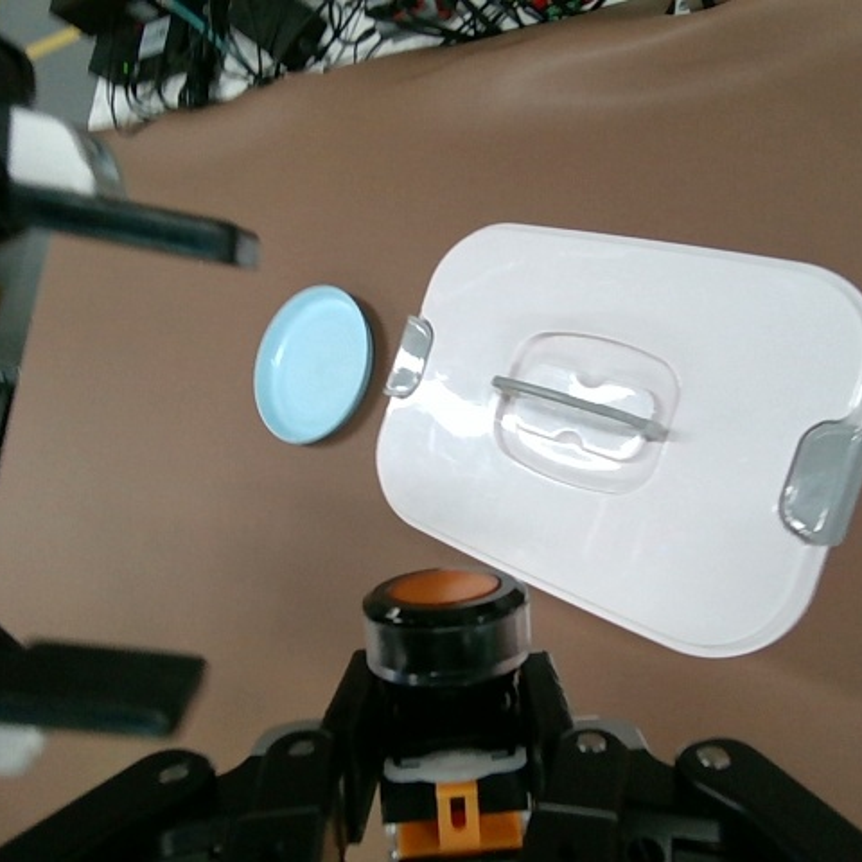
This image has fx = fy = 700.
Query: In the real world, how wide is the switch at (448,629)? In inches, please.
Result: 1.3
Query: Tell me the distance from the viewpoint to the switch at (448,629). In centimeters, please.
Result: 13.1
